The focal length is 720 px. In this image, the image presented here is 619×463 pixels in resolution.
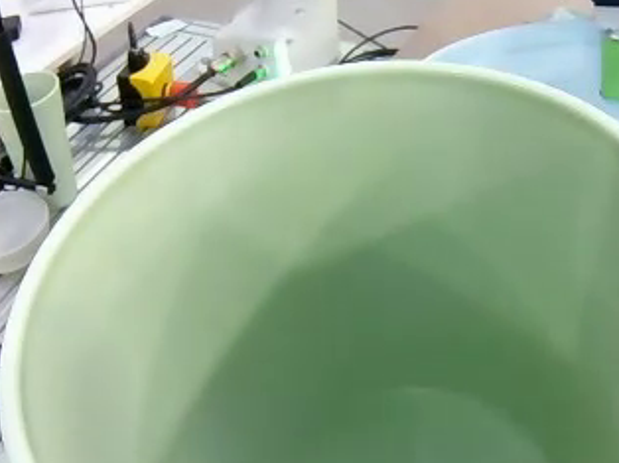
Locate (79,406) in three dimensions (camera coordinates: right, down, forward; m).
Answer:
(-0.032, 0.023, 0.093)

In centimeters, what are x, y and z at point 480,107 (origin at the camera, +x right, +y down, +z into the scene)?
(2.5, -1.9, 10.5)

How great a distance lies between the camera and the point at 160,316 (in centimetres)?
11.2

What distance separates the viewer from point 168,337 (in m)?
0.12

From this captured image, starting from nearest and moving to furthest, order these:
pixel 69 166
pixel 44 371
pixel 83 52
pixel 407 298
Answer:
pixel 44 371, pixel 407 298, pixel 69 166, pixel 83 52

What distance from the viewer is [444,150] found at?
0.11 metres

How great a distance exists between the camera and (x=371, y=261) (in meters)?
0.13

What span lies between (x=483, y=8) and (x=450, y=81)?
905 millimetres

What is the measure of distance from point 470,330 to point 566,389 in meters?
0.02

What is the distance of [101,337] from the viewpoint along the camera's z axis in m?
0.10

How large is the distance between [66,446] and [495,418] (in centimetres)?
9.0

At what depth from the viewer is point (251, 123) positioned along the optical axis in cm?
11.1

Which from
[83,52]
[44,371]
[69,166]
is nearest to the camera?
[44,371]

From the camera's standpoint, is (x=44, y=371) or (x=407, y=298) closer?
(x=44, y=371)

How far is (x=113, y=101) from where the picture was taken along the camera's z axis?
3.204 ft

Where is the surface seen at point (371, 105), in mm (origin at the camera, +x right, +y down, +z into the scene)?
(9, -20, 110)

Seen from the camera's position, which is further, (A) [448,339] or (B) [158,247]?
(A) [448,339]

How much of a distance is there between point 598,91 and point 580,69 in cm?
1.2

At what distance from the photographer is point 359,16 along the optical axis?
2.85 m

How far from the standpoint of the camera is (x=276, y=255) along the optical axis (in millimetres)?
124

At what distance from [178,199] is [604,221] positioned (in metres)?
0.06

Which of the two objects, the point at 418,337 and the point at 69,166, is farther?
the point at 69,166

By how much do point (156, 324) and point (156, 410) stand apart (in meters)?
0.01
